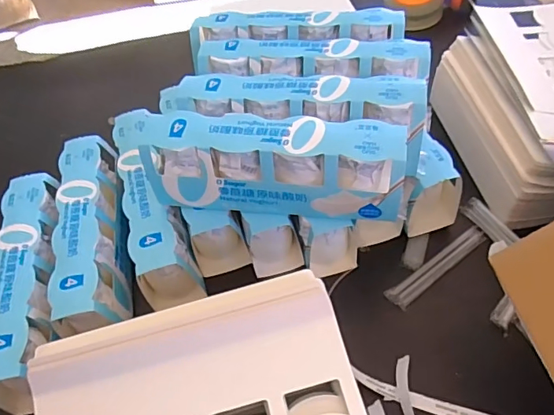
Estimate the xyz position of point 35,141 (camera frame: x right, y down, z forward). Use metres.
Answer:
(-0.414, -0.112, 0.832)

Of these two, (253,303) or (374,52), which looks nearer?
(253,303)

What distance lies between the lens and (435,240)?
0.619 metres

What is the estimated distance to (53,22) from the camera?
2.440 metres

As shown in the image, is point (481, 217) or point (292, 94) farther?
point (481, 217)

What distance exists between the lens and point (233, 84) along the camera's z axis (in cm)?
54.0

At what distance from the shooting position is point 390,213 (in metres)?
0.506

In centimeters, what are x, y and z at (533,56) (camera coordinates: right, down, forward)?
(37.4, -22.0, 70.8)

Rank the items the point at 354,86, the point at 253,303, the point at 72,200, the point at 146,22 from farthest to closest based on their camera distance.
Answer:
the point at 146,22 → the point at 72,200 → the point at 354,86 → the point at 253,303

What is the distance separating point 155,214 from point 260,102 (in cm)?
17.7

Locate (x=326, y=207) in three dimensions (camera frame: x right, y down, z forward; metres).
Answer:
(0.052, 0.000, 0.517)

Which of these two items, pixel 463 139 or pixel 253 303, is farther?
pixel 463 139

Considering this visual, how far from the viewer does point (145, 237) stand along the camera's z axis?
54.3cm

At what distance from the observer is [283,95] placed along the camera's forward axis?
0.522m

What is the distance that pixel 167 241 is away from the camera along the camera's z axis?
21.12 inches

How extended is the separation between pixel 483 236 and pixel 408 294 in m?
0.127

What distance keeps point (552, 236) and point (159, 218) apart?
1.308 feet

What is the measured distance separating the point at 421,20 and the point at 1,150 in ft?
2.537

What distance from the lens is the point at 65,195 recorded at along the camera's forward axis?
59.3cm

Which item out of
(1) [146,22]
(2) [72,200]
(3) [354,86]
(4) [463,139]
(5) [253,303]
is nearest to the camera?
(5) [253,303]

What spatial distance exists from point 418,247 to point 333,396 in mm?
254

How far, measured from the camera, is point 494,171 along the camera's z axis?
614 millimetres

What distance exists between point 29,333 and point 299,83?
1.252 ft
